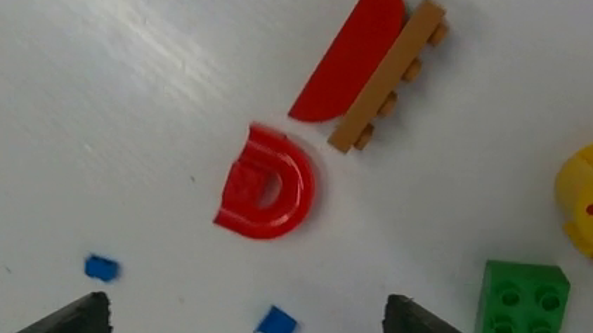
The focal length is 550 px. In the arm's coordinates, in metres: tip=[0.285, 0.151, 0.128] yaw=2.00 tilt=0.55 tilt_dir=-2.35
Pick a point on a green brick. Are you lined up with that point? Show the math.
Green brick: at (523, 295)
Spot straight below the gripper: (306, 193)
Gap right in the picture ≈ 0.096 m
Gap up in the picture ≈ -0.037 m
Picture right, in the arm's axes = (cos(yaw), sin(yaw)) = (cos(2.00), sin(2.00)) = (-0.416, 0.909)
Picture up, in the arm's axes = (-sin(yaw), cos(yaw)) = (-0.909, -0.416)
Move = gap right × picture right + gap up × picture up = 0.096 × (-0.416, 0.909) + (-0.037) × (-0.909, -0.416) = (-0.006, 0.103) m
Goal = tip + move = (0.285, 0.151) + (-0.006, 0.103) = (0.279, 0.254) m
Distance to move = √((-0.006)² + 0.103²) = 0.103 m
Lined up (within 0.02 m)? 0.103 ≥ 0.02, so no
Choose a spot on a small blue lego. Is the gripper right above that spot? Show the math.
Small blue lego: at (99, 267)
Spot straight below the gripper: (306, 193)
Gap right in the picture ≈ -0.112 m
Gap up in the picture ≈ -0.051 m
Picture right, in the arm's axes = (cos(yaw), sin(yaw)) = (cos(2.00), sin(2.00)) = (-0.416, 0.909)
Picture up, in the arm's axes = (-sin(yaw), cos(yaw)) = (-0.909, -0.416)
Move = gap right × picture right + gap up × picture up = -0.112 × (-0.416, 0.909) + (-0.051) × (-0.909, -0.416) = (0.093, -0.081) m
Goal = tip + move = (0.285, 0.151) + (0.093, -0.081) = (0.378, 0.070) m
Distance to move = √(0.093² + (-0.081)²) = 0.123 m
Lined up (within 0.02 m)? 0.123 ≥ 0.02, so no
